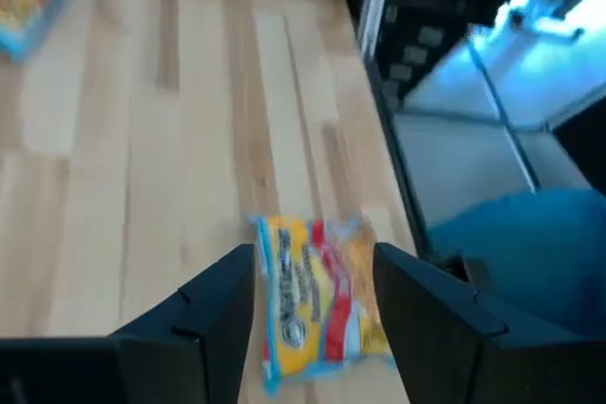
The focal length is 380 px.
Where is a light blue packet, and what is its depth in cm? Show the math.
Location: (323, 292)
Edges: (319, 219), (327, 373)
Apparent size = √((327 − 319)² + (373 − 219)²) = 154 px
Physical size ≈ 12.0 cm
Distance from the camera = focal length × physical size / apparent size = 380 × 12.0 / 154 = 29.6 cm
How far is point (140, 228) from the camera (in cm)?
30.6
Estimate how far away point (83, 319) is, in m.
0.263
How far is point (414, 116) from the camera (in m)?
1.961
